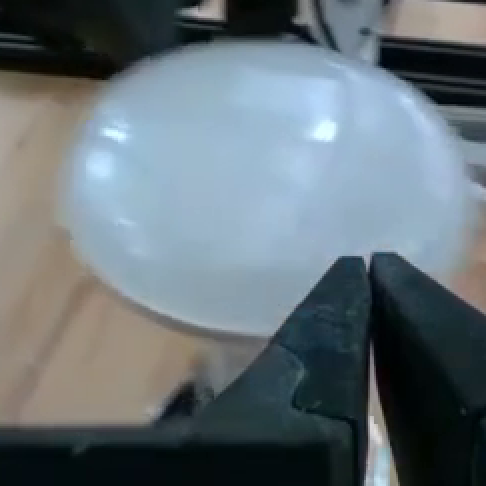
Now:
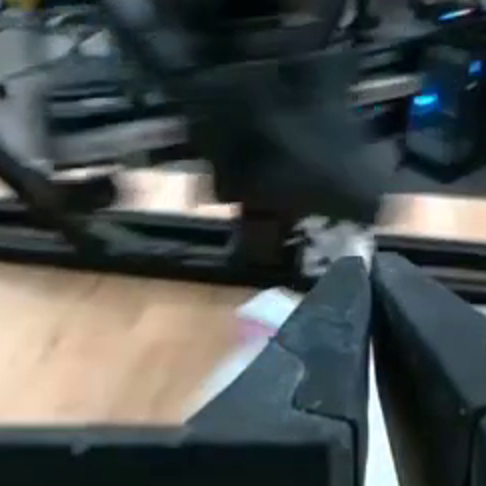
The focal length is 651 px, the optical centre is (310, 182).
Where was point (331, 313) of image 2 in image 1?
on the gripper
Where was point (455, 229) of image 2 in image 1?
[477, 34]
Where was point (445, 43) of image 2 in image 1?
out of view
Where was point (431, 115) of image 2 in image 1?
out of view
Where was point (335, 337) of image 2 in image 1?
on the gripper
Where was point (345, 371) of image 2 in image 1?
on the gripper
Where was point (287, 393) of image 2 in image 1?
on the gripper
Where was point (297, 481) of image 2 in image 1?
on the gripper
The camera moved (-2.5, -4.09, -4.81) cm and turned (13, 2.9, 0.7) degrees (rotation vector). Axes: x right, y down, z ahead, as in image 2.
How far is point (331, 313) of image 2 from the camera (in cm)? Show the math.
In image 1: it moves with the camera, so can't triangulate
Depth by eye ≈ 8.1 cm
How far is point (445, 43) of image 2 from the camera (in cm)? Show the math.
In image 1: out of view, so can't triangulate
Depth by eye ≈ 206.6 cm
